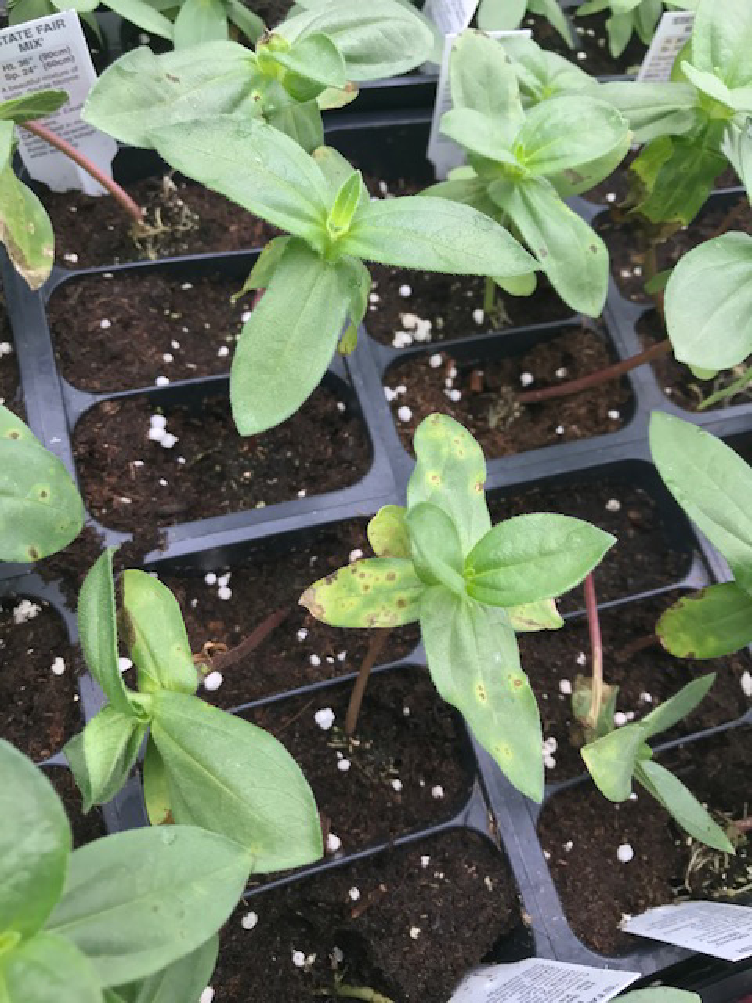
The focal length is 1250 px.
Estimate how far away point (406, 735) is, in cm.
32.1
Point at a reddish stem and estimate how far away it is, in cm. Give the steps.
Pixel: (594, 649)
Endpoints: (591, 574), (596, 726)
Span in the image = sqrt((596 - 591)^2 + (726 - 574)^2) = 152 px
Real span ≈ 3.9 cm
Depth = focal length * real span / span in the image = 1250 * 3.9 / 152 = 32.1 cm
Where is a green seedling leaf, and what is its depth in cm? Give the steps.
Pixel: (484, 682)
Endpoints: (436, 585), (541, 798)
Span in the image = sqrt((541 - 436)^2 + (798 - 585)^2) = 237 px
Real span ≈ 4.8 cm
Depth = focal length * real span / span in the image = 1250 * 4.8 / 237 = 25.3 cm
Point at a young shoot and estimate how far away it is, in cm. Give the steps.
Pixel: (467, 590)
Endpoints: (420, 423), (536, 800)
Span in the image = sqrt((536 - 420)^2 + (800 - 423)^2) = 394 px
Real span ≈ 8.0 cm
Depth = focal length * real span / span in the image = 1250 * 8.0 / 394 = 25.4 cm
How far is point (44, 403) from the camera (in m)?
0.331
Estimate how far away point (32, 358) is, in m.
0.335
